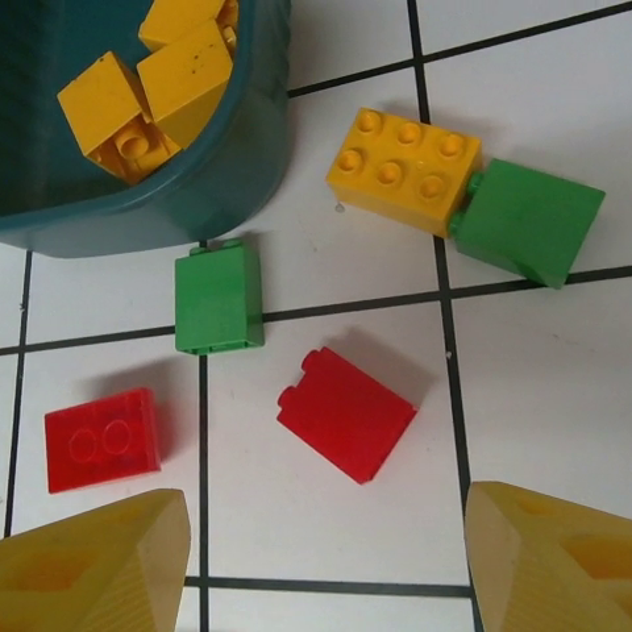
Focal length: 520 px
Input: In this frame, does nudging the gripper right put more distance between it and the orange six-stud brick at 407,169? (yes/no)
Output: no
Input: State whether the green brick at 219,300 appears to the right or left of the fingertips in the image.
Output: left
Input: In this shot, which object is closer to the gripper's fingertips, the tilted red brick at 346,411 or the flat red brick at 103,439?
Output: the tilted red brick
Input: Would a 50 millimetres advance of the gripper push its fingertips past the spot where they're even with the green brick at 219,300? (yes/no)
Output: no
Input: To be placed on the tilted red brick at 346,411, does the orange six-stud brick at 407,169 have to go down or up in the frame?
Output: down
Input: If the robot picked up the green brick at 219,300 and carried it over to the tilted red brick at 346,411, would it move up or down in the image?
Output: down
